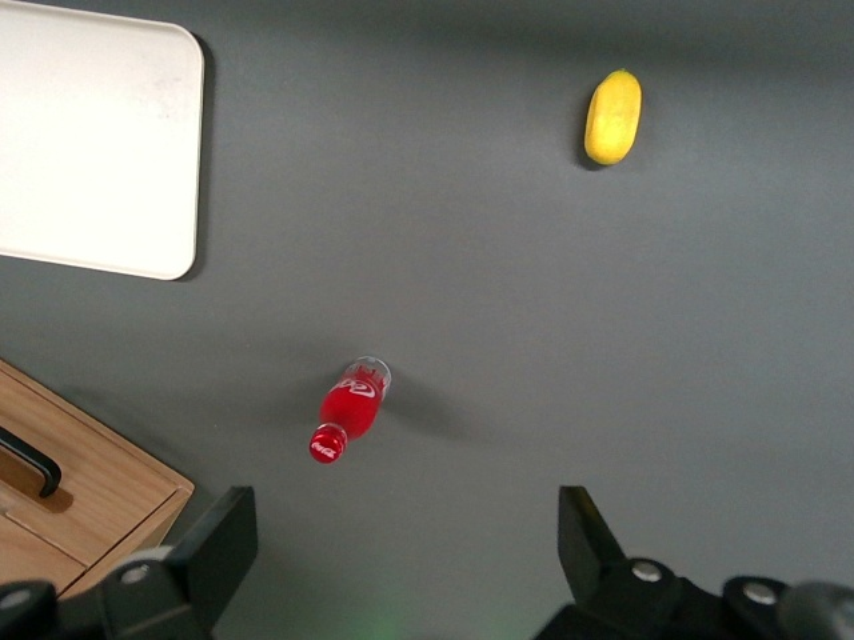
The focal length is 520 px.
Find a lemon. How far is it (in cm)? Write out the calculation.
Location: (613, 116)
Opposite edges: (602, 166), (623, 69)
Apparent span = √((623 − 602)² + (166 − 69)²) = 99 px
Actual span ≈ 9.3 cm
Distance from the camera = focal length × actual span ÷ apparent span = 520 × 9.3 ÷ 99 = 48.8 cm
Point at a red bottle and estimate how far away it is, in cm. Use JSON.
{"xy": [350, 407], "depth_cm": 47.8}
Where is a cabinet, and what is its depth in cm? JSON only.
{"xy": [94, 500], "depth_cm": 54.1}
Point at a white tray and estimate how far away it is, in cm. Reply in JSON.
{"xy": [94, 147], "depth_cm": 56.8}
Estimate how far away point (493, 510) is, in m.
0.64
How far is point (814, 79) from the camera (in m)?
0.53
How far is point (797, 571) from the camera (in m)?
0.64
